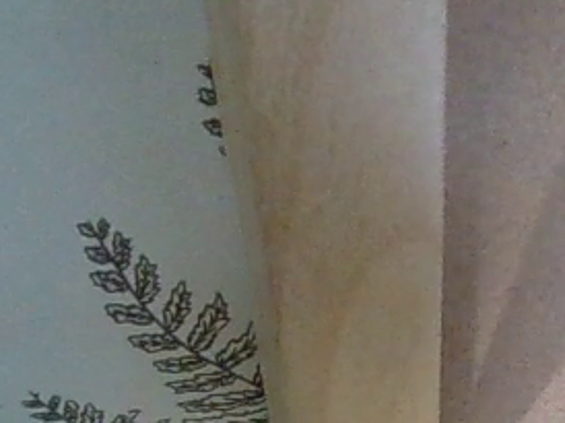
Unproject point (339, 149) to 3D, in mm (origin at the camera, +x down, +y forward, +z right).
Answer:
(-5, 62, 4)

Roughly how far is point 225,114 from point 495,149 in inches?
1.01

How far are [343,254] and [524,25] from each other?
25 mm

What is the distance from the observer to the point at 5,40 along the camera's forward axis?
0.209 feet

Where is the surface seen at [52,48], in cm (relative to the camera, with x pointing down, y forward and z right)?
(-1.3, 6.5, -1.8)

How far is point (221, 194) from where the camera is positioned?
0.075 meters

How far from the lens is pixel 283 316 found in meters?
0.070

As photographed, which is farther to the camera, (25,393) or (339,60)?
(25,393)

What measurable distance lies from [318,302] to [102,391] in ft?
0.093

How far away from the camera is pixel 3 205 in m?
0.071

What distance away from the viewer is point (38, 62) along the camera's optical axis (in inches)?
2.57

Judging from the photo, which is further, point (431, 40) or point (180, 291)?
point (180, 291)

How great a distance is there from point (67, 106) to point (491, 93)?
0.120ft

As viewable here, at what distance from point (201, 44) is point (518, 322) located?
0.150 ft

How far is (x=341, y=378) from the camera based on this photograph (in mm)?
74

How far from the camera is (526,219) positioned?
3.13 inches

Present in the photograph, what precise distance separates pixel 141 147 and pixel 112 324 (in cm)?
1.9

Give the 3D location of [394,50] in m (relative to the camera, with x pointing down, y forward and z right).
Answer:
(-0.012, 0.059, 0.008)

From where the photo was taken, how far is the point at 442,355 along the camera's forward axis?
0.086 metres

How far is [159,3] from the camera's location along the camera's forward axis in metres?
0.065
